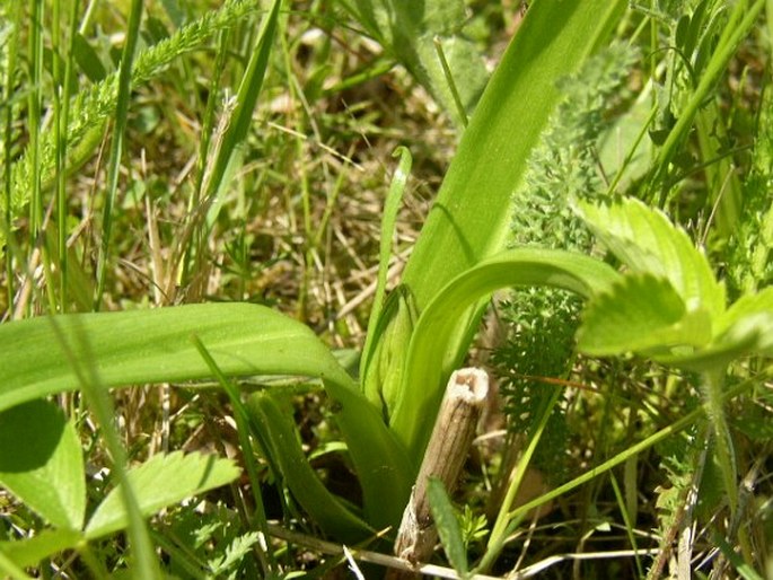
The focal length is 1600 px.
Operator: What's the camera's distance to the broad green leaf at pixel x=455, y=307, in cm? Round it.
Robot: 33 centimetres
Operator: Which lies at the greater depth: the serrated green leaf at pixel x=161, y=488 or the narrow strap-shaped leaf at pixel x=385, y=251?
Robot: The narrow strap-shaped leaf
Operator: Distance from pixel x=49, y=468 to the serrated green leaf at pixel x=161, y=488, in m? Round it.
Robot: 0.02 metres
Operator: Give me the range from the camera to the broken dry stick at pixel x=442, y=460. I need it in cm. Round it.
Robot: 33 centimetres
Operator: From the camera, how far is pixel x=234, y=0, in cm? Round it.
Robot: 35 centimetres
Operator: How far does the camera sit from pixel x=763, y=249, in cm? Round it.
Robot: 35 centimetres
